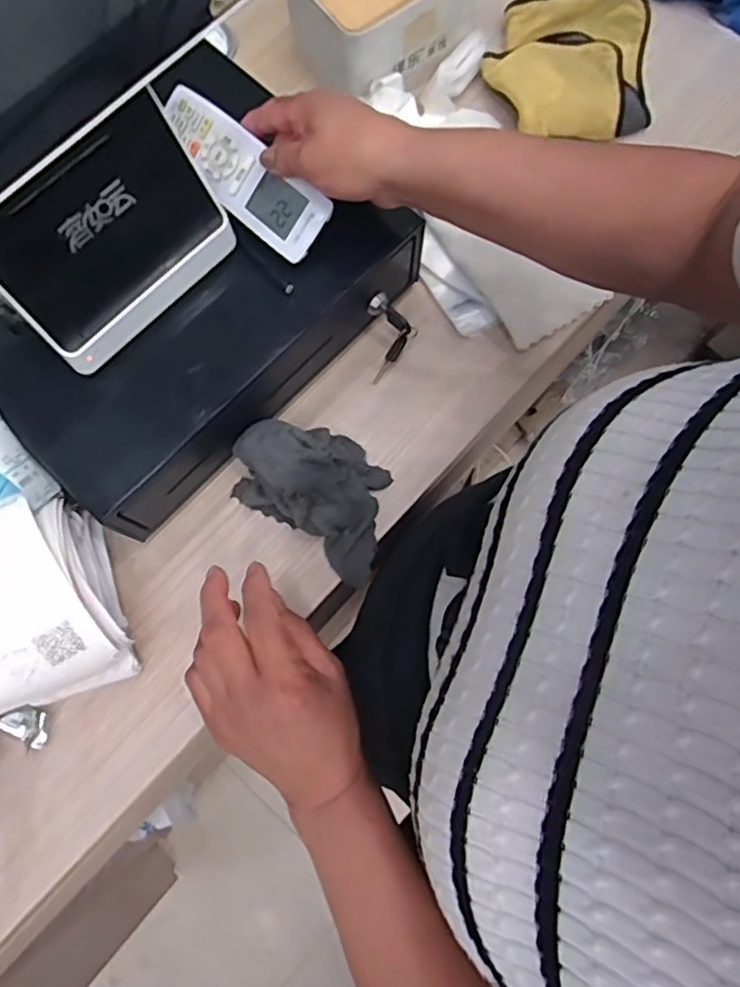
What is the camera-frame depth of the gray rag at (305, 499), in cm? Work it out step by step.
Edge pixels: (236, 441), (377, 550)
Physical size parallel to the image plane ~ 14.3 cm
Apparent size = sqrt((377 - 236)**2 + (550 - 441)**2) = 178 px
Focal length ~ 640 px
Distance from the camera = focal length * physical size / apparent size = 640 * 14.3 / 178 = 51.4 cm
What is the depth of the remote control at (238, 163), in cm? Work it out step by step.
Edge pixels: (163, 109), (316, 239)
Physical size parallel to the image plane ~ 15.1 cm
Apparent size = sqrt((316 - 163)**2 + (239 - 109)**2) = 201 px
Distance from the camera = focal length * physical size / apparent size = 640 * 15.1 / 201 = 48.1 cm
